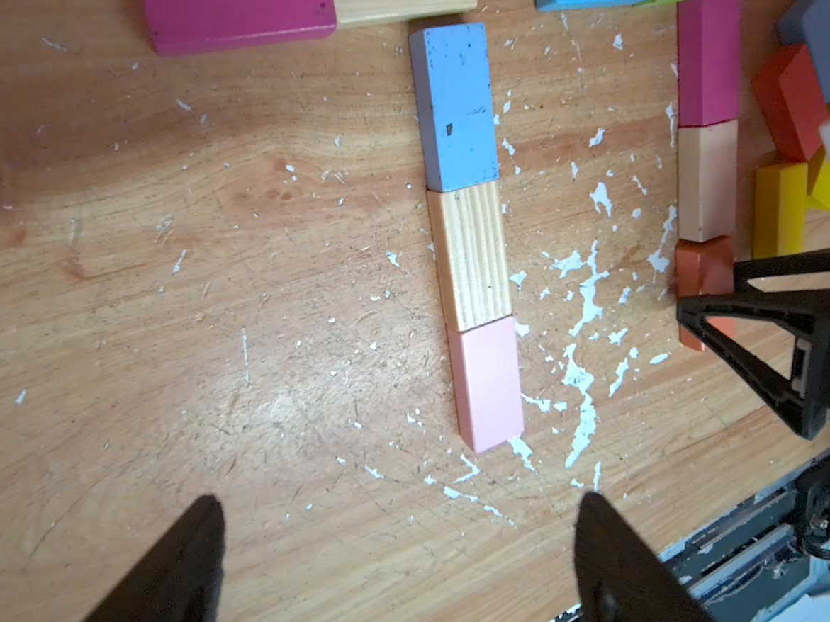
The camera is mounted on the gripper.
The grey-blue block at 451,66: how wide? Roughly is fine.
Answer:
3 centimeters
Measure how far the grey-blue block at 451,66 and the magenta block at 706,16 are from each other. Roughly is fine.
Answer:
15 centimeters
